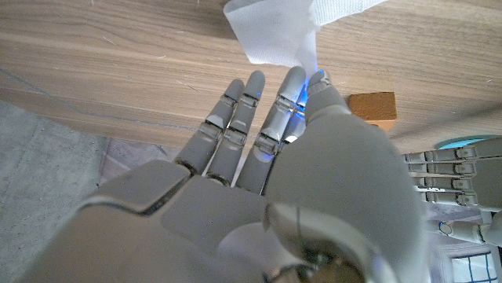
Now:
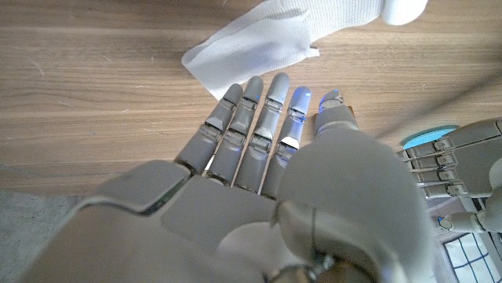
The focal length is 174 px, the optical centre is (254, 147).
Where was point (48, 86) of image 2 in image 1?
[96, 17]
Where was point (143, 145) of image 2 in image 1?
[172, 97]
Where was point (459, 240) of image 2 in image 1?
[468, 258]
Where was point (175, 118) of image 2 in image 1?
[207, 73]
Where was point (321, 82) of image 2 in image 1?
[369, 57]
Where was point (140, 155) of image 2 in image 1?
[168, 107]
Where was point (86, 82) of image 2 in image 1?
[131, 19]
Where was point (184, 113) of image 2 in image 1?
[217, 70]
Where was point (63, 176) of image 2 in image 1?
[97, 115]
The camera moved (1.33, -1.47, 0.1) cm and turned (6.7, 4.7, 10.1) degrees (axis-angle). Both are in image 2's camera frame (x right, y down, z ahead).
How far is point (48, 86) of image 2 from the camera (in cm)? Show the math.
Same point in image 1: (96, 17)
Lens distortion: small, but non-square pixels can throw off triangulation
Depth ≈ 18.9 cm
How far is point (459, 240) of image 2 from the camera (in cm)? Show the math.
Same point in image 1: (468, 258)
Lens distortion: small, but non-square pixels can throw off triangulation
Depth ≈ 70.5 cm
